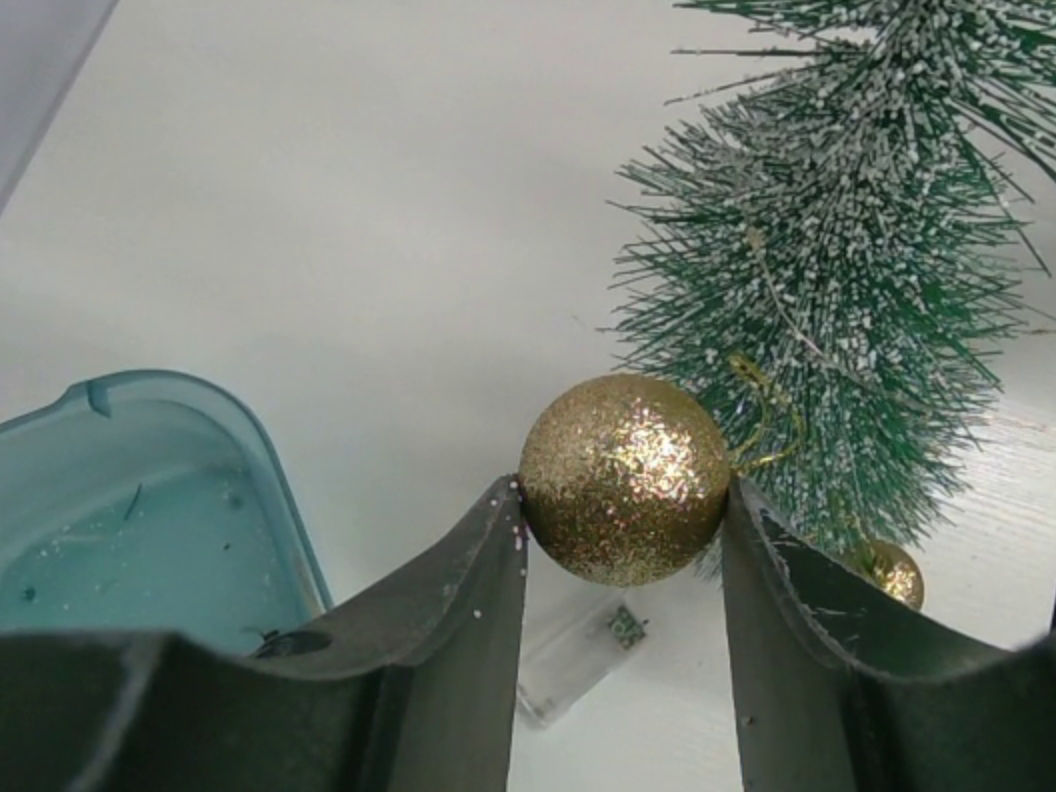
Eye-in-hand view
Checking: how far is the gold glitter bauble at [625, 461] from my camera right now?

Roughly 12.8cm

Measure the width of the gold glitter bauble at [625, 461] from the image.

Roughly 3.5cm

